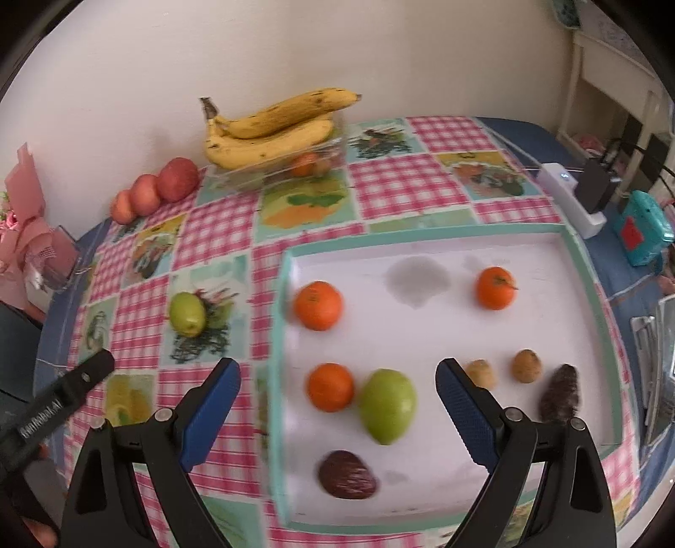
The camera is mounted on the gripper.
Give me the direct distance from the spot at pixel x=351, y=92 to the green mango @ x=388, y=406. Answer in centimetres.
It's about 34.5 centimeters.
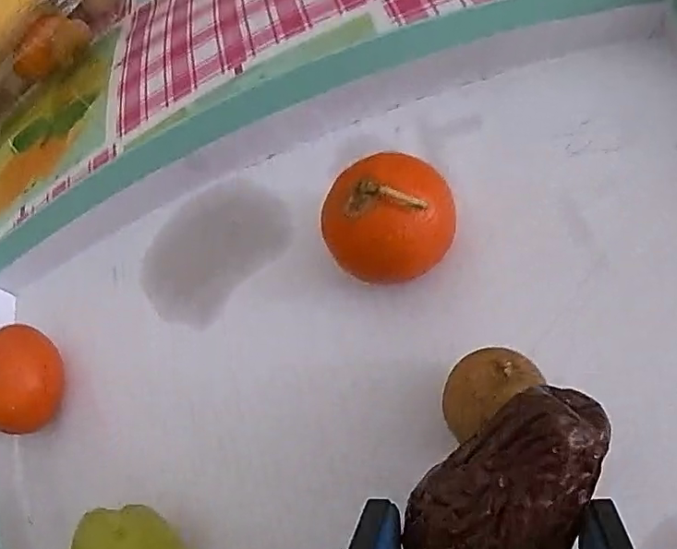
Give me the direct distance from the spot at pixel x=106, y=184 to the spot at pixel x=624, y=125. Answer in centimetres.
It's about 17.8 centimeters.
